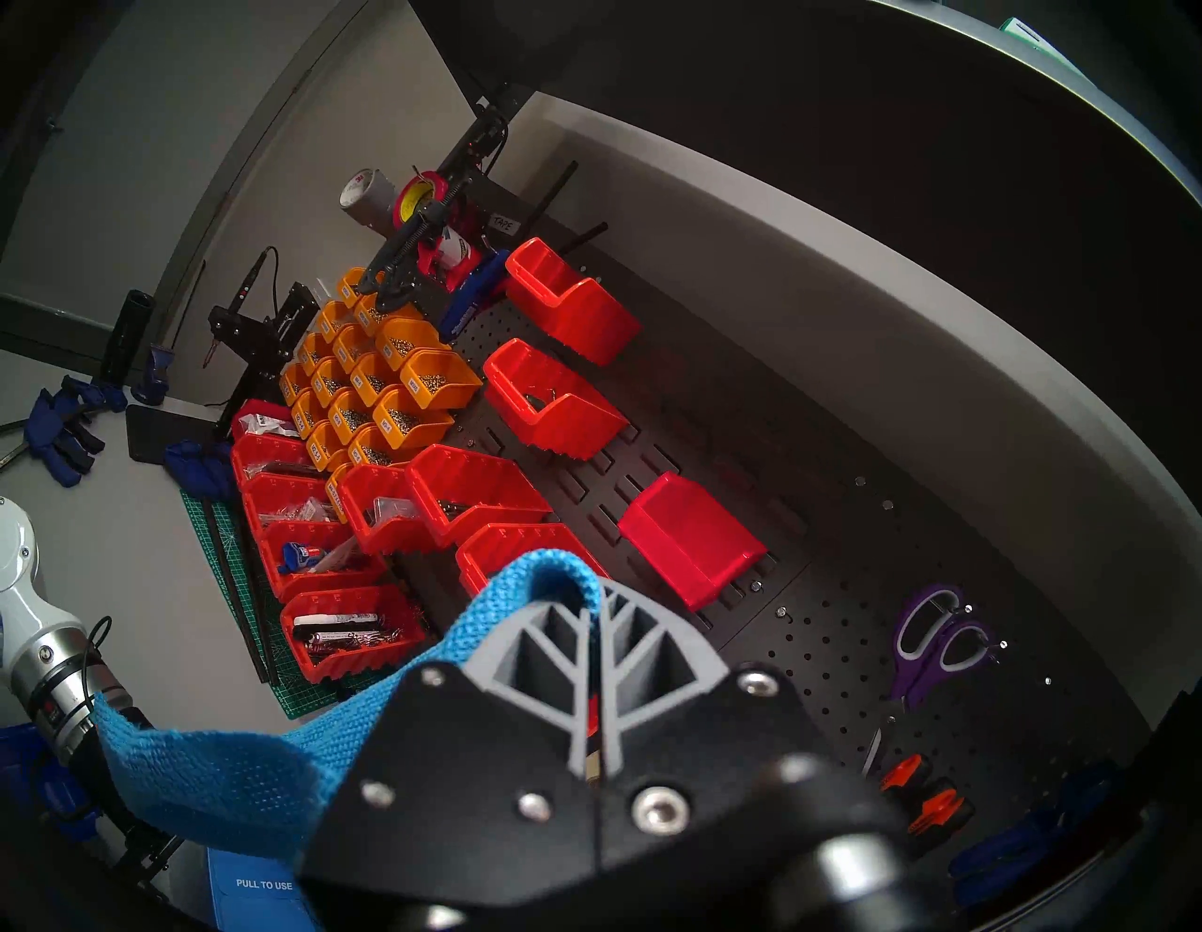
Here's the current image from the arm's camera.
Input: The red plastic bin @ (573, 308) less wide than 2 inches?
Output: No
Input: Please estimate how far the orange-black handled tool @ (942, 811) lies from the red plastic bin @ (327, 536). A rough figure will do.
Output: 33 inches
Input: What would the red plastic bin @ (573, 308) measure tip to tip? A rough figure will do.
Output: 7 inches
